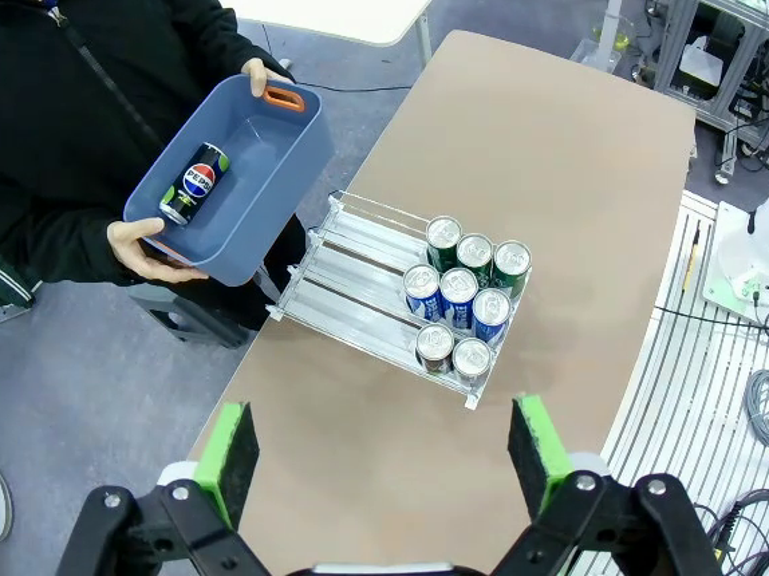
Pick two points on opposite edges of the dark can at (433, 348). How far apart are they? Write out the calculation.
Real size ≈ 4.9 cm
Edge pixels: (415, 348), (452, 348)
Apparent size = 452 − 415 = 37 px
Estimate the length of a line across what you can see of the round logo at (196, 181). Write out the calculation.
Real size ≈ 4.7 cm
Edge pixels: (187, 191), (211, 167)
Apparent size = √((211 − 187)² + (191 − 167)²) = 34 px
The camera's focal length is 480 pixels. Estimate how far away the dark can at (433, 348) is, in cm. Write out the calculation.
Depth = focal length × real size / apparent size = 480 × 4.9 / 37 = 63.6 cm
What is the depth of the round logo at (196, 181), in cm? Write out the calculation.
Depth = focal length × real size / apparent size = 480 × 4.7 / 34 = 66.4 cm
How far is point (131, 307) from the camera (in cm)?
191.1
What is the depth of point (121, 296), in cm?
194.5
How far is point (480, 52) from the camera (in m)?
1.006
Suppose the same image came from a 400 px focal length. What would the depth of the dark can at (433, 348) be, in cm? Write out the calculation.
Depth = focal length × real size / apparent size = 400 × 4.9 / 37 = 53.0 cm
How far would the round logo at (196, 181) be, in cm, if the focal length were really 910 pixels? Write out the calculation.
Depth = focal length × real size / apparent size = 910 × 4.7 / 34 = 125.8 cm
